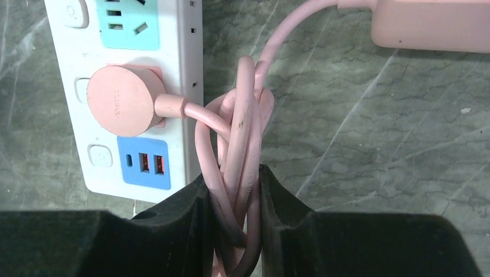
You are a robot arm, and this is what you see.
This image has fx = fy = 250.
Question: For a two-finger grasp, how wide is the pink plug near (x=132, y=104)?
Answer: Around 3.4 cm.

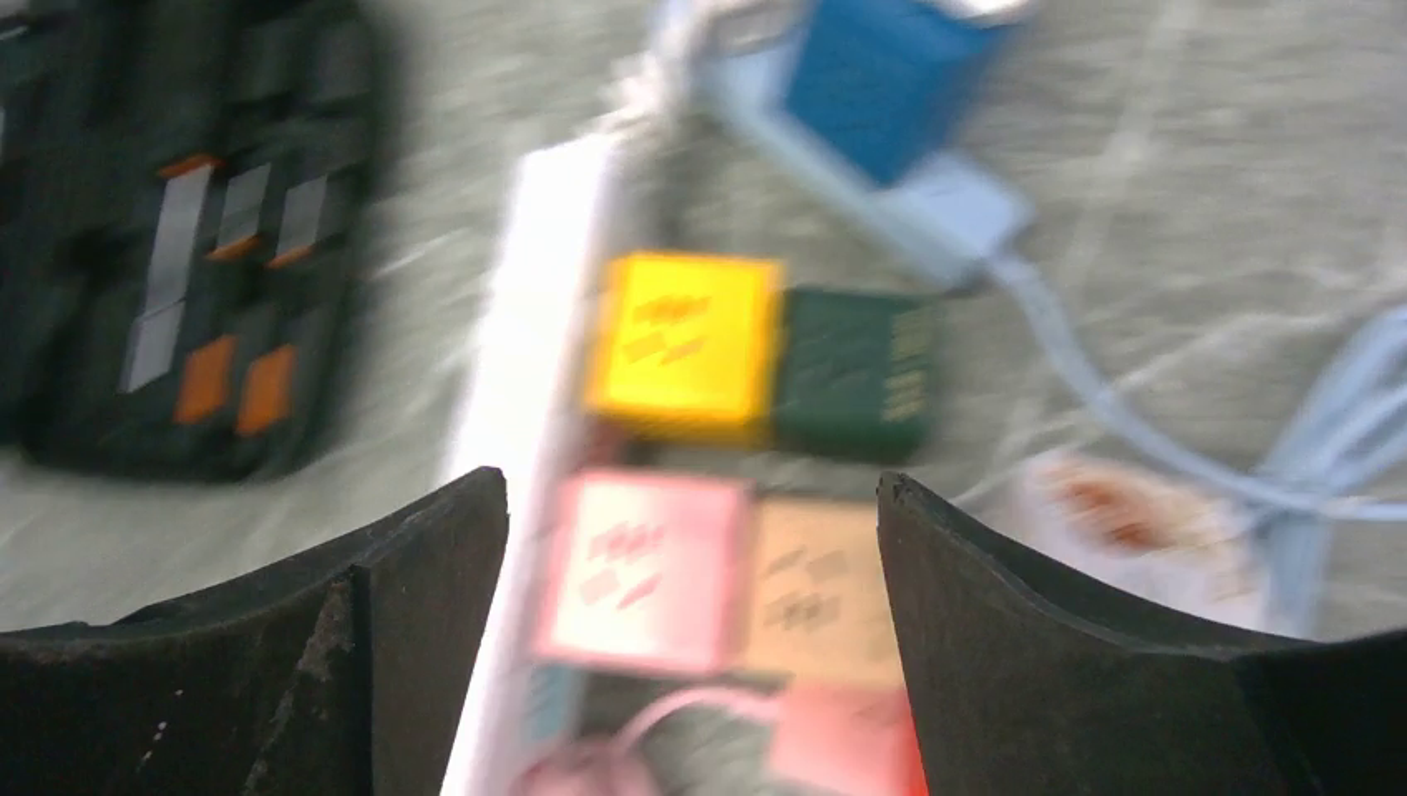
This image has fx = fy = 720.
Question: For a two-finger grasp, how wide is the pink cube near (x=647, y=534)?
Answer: Around 5.9 cm.

